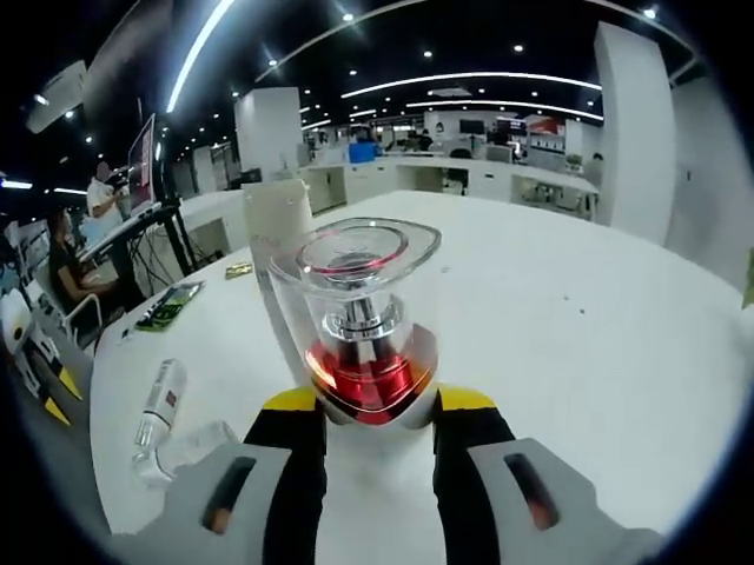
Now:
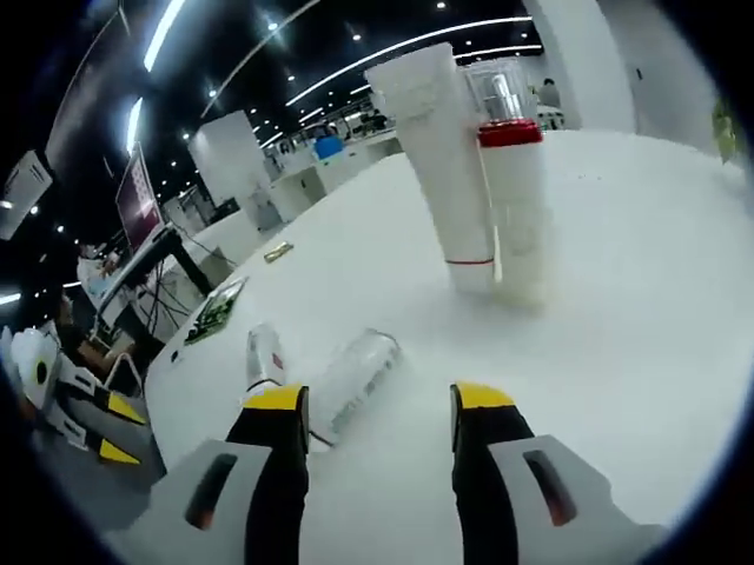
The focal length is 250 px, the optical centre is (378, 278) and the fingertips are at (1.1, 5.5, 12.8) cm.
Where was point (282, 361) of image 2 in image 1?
[176, 400]
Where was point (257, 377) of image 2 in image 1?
[151, 407]
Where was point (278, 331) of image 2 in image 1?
[191, 365]
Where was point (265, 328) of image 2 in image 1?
[177, 363]
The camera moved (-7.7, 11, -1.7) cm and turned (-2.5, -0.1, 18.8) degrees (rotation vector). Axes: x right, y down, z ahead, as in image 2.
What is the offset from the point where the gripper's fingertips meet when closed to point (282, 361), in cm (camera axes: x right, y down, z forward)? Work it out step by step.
Same point in image 1: (176, 400)
Lens distortion: too large to triangulate
Estimated depth ≈ 20.4 cm
Right of the camera ≈ -8.7 cm
Down from the camera ≈ 7.6 cm
From the fingertips = (right, down, depth) - fingertips = (-8.7, 7.6, 20.4) - (1.1, 5.5, 12.8) = (-9.8, 2.1, 7.6) cm
If I closed now, would that point be between the fingertips? no
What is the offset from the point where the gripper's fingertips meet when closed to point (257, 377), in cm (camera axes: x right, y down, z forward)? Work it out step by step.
Same point in image 1: (151, 407)
Lens distortion: too large to triangulate
Estimated depth ≈ 16.6 cm
Right of the camera ≈ -9.4 cm
Down from the camera ≈ 7.7 cm
From the fingertips = (right, down, depth) - fingertips = (-9.4, 7.7, 16.6) - (1.1, 5.5, 12.8) = (-10.5, 2.2, 3.8) cm
If I closed now, would that point be between the fingertips? no
